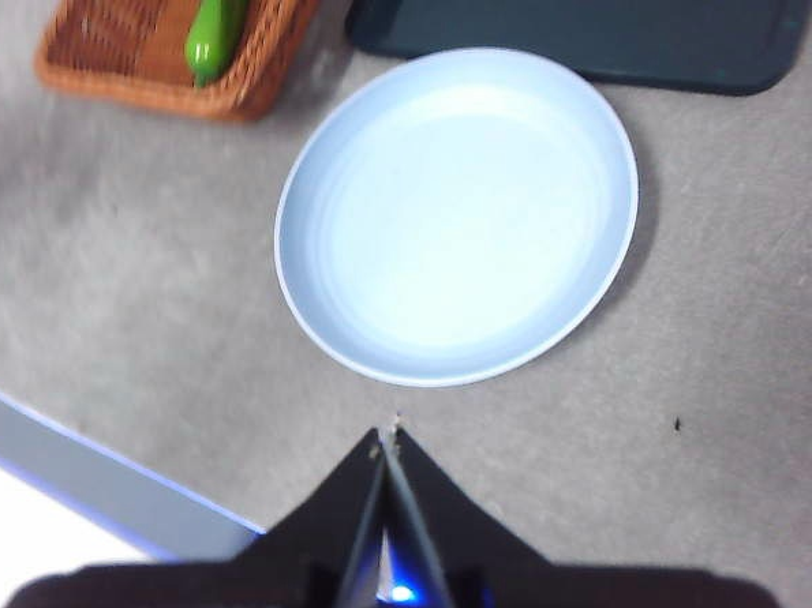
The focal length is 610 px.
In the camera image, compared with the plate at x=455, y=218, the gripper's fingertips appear lower.
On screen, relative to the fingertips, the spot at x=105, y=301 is higher.
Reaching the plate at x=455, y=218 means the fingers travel 39 millimetres right, 1 millimetre up and 248 millimetres forward.
